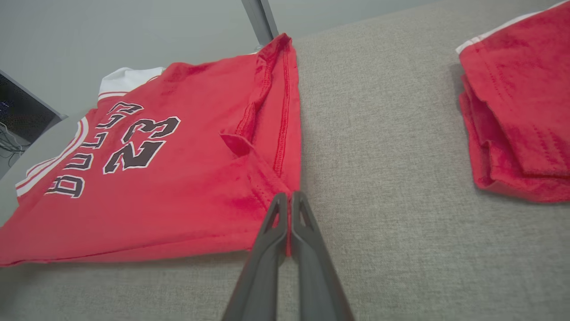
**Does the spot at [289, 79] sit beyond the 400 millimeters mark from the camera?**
No.

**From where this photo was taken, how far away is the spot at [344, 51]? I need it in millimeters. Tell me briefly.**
It's roughly 253 millimeters from the lens.

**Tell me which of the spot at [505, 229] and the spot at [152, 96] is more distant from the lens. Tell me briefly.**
Looks like the spot at [152, 96].

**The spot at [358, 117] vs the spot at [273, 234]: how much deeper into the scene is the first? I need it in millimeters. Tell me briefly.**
Approximately 108 millimeters.

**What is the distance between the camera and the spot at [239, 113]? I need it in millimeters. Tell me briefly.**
Roughly 221 millimeters from the viewpoint.

